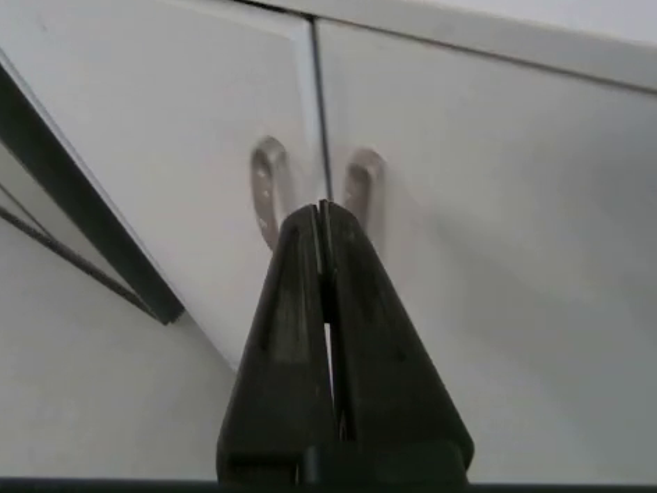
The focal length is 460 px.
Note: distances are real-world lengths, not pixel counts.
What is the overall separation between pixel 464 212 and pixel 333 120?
0.066 metres

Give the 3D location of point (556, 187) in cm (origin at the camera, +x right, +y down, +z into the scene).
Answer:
(7.5, -2.0, 15.9)

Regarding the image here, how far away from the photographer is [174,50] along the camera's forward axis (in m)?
0.212

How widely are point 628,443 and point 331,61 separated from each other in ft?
0.833

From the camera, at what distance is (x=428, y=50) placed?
0.146 m

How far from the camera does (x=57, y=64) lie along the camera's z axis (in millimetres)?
295

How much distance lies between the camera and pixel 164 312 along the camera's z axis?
0.986 meters

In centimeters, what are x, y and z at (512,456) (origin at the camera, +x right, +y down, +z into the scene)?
(14.4, 16.6, 37.4)

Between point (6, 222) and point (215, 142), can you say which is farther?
point (6, 222)

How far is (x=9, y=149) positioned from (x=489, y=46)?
24.80 inches

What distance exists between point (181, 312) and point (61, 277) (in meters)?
0.369

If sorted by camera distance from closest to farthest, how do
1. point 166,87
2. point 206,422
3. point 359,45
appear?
point 359,45
point 166,87
point 206,422

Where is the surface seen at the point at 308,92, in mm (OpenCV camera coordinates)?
(-9, -63, 186)

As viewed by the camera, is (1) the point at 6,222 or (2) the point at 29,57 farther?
(1) the point at 6,222

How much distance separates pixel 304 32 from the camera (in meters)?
0.167

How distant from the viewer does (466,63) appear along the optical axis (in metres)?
0.142

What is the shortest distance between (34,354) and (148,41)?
1076 mm

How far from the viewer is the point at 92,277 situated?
3.667 ft

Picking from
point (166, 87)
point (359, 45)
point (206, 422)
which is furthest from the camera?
point (206, 422)

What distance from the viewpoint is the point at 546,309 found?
0.211 m

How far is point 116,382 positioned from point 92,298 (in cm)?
23.6

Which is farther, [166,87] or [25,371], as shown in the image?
[25,371]

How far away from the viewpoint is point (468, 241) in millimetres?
205
